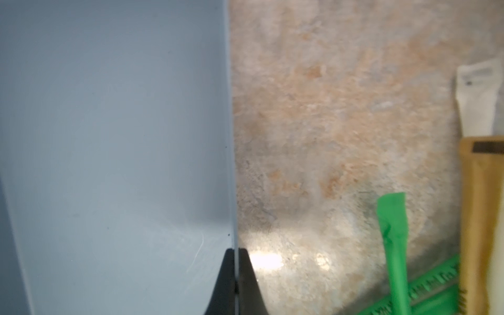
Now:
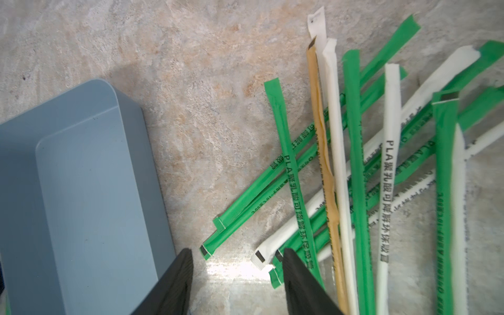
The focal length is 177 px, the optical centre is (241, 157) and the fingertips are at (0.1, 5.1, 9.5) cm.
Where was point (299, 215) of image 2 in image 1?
out of view
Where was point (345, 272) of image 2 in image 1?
out of view
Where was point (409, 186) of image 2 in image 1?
out of view
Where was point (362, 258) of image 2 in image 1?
out of view
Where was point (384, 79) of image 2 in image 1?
out of view
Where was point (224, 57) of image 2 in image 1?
[291, 124]
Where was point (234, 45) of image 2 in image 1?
[310, 104]
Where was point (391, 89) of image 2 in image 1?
out of view
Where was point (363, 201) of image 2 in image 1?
out of view
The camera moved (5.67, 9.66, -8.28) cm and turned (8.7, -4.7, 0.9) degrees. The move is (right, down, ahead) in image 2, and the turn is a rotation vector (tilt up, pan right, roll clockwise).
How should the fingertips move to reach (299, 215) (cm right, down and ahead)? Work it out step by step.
In image 1: out of view, so can't triangulate
Depth by eye: about 15.2 cm
Right of the camera: about 4.9 cm
Down from the camera: about 4.7 cm
Offset = (right, down, depth) - fingertips = (4.9, 4.7, 15.2) - (0.1, 5.1, 9.5) = (4.8, -0.4, 5.7) cm
Between the fingers? no
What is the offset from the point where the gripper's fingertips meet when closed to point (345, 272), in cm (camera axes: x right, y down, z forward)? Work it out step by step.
In image 1: out of view, so can't triangulate
Depth by eye: about 14.9 cm
Right of the camera: about 8.8 cm
Down from the camera: about 9.1 cm
Offset = (right, down, depth) - fingertips = (8.8, 9.1, 14.9) - (0.1, 5.1, 9.5) = (8.7, 4.0, 5.4) cm
Between the fingers? no
